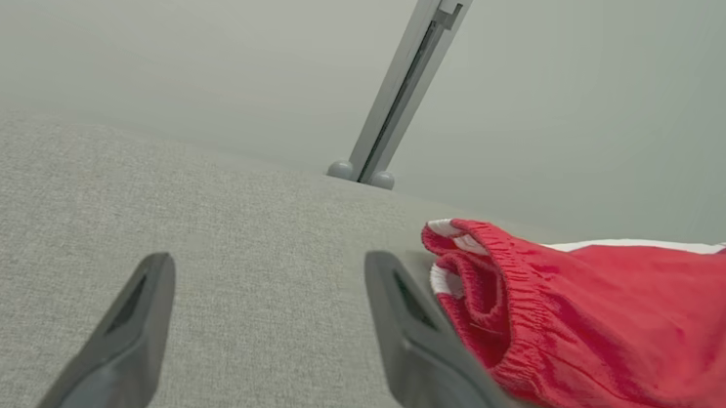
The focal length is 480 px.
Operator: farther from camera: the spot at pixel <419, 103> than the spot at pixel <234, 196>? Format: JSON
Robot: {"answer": true}
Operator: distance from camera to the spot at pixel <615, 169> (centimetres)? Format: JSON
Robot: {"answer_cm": 87.0}
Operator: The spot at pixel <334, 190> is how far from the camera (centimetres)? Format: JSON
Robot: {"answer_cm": 40.9}
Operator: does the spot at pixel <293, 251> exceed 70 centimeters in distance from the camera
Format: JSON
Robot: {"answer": false}
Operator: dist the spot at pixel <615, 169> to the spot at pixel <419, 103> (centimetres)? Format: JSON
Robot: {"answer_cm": 36.3}
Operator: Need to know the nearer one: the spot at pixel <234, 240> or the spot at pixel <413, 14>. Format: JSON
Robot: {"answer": "spot at pixel <234, 240>"}
